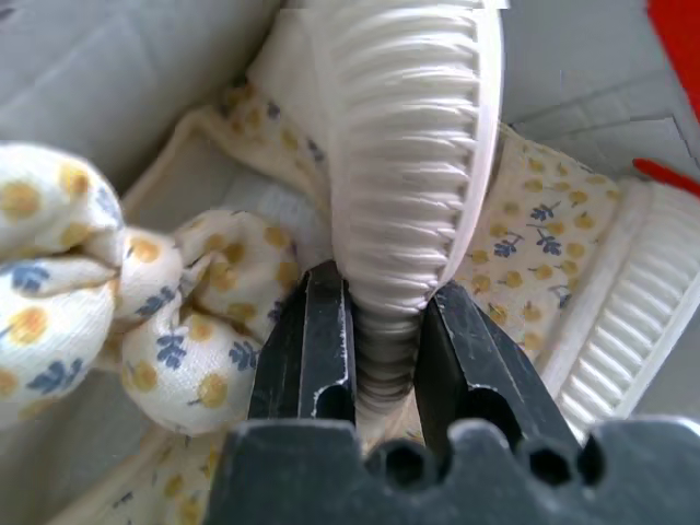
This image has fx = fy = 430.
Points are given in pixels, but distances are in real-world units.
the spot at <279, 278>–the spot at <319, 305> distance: 1.9 cm
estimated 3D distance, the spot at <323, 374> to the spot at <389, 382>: 2.8 cm
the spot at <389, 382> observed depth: 8.6 cm
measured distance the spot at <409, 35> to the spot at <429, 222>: 2.7 cm
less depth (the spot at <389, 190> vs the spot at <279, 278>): The spot at <389, 190>
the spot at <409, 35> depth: 6.1 cm
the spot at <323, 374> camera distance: 6.2 cm
